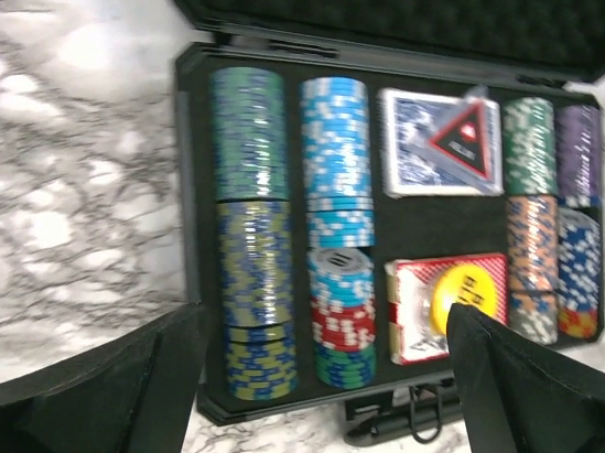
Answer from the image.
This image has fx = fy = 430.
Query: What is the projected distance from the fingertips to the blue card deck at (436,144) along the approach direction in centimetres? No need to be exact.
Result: 15 centimeters
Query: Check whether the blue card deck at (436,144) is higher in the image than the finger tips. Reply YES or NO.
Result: YES
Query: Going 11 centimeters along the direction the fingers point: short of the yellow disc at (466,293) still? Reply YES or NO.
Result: NO
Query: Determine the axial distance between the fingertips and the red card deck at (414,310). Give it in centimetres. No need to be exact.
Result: 7 centimeters
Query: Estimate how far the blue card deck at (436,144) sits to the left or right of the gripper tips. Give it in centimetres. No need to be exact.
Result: right: 6 centimeters
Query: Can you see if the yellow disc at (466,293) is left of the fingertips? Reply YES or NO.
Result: NO
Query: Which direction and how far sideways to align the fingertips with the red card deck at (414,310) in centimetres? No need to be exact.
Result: right: 5 centimeters
